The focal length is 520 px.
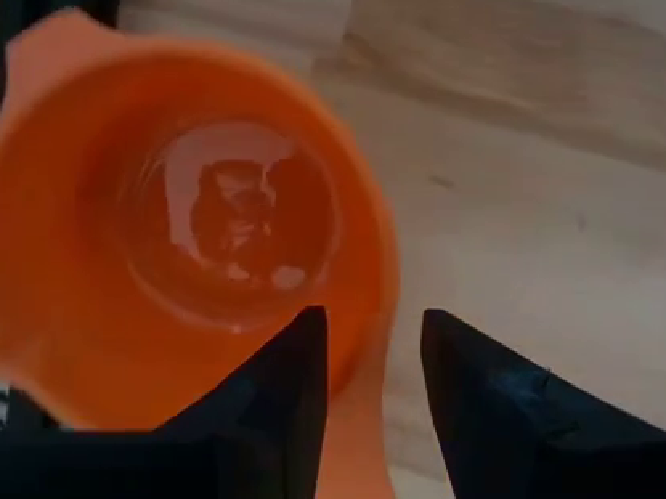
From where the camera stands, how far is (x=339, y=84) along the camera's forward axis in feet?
0.46

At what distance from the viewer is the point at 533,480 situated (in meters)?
0.06

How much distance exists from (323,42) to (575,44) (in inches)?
2.62

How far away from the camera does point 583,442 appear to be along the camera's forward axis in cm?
5.7

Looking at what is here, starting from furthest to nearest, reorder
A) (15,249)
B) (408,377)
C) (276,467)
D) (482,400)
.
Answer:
(408,377) → (15,249) → (482,400) → (276,467)

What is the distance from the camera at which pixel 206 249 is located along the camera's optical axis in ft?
0.49

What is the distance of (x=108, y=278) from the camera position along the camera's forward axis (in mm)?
139

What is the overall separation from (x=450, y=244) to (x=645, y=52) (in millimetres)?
72

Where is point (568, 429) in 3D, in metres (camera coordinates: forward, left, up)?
(0.060, -0.027, -0.021)

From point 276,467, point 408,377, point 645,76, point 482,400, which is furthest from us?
point 408,377

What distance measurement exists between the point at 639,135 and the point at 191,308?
13.4 centimetres

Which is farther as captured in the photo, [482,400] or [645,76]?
[645,76]

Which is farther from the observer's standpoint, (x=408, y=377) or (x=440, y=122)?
(x=408, y=377)

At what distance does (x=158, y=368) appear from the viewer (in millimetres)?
135

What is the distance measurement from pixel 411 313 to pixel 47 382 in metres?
0.10

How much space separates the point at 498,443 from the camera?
0.07 m

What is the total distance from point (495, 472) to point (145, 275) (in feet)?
0.36

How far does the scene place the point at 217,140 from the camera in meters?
0.14

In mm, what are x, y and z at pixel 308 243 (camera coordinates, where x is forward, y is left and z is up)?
(147, 7, 2)

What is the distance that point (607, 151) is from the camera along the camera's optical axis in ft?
0.47

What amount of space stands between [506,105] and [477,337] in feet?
0.25

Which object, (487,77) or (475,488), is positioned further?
(487,77)

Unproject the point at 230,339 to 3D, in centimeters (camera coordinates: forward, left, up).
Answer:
(14.8, 2.9, -2.6)
